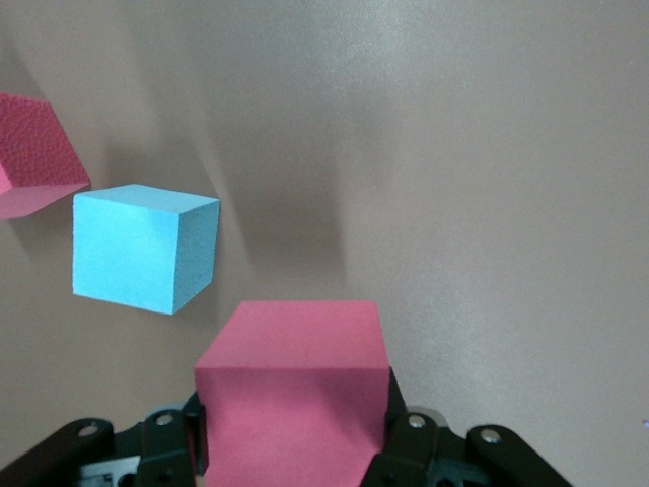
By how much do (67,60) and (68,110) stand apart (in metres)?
0.03

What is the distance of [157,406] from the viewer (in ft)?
1.01

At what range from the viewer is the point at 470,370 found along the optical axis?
275mm

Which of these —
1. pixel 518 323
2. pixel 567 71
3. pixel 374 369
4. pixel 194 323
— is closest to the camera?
pixel 374 369

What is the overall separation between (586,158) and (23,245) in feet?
1.27

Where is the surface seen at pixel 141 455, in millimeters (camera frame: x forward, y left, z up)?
(93, 45, -50)

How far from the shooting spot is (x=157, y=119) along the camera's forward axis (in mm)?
256

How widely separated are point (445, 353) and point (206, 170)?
206 millimetres

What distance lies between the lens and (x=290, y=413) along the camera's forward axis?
0.12m

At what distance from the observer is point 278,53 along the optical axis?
240mm

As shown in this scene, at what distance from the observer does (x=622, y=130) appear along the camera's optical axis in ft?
0.76

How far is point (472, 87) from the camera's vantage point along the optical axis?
0.765 feet

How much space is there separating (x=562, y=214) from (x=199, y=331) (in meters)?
0.26

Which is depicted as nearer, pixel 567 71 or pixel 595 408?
pixel 567 71

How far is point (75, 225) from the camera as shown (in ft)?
0.70

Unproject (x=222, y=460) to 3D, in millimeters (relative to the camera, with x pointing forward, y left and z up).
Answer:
(128, 34, -69)

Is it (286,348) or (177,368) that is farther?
(177,368)

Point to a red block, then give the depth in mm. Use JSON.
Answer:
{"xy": [291, 392], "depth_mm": 122}
